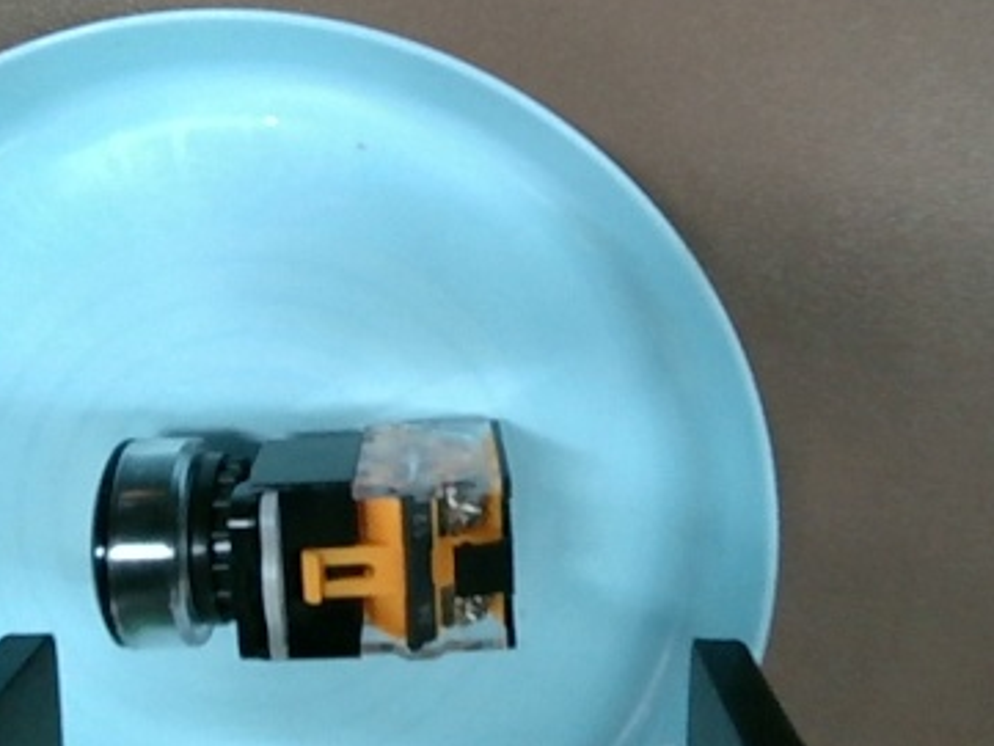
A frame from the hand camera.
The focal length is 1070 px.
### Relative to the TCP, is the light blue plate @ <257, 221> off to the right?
no

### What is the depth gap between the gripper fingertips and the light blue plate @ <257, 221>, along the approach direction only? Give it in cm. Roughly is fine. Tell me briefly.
3 centimeters in the pointing direction.

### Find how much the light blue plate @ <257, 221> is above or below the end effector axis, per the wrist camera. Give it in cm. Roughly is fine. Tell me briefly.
7 centimeters up in the wrist view.

